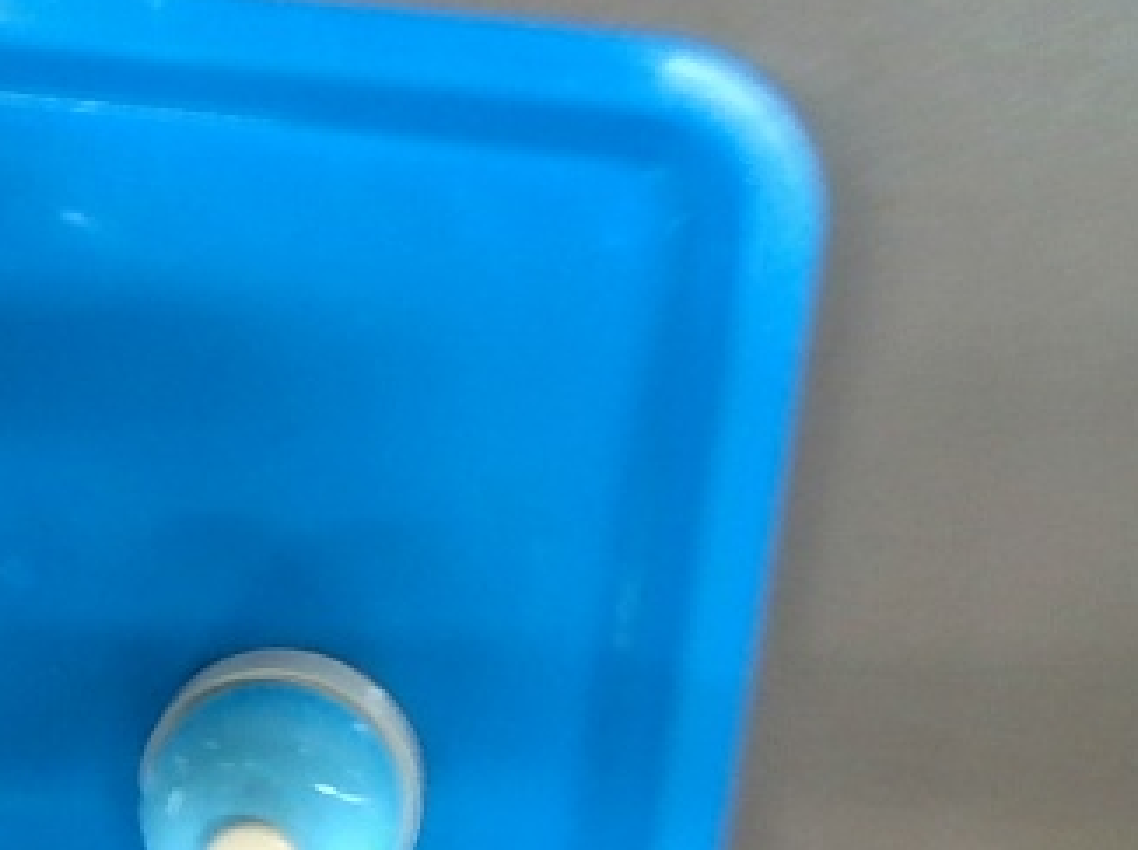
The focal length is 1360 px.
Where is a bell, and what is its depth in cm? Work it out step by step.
Pixel: (281, 788)
Edges: (141, 795), (421, 795)
Size in pixels = 421 - 141 = 280 px
True size ≈ 6.2 cm
Distance = focal length * true size / size in pixels = 1360 * 6.2 / 280 = 30.1 cm
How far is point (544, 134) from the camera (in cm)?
28.5
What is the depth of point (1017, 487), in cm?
30.1
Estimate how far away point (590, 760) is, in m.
0.318
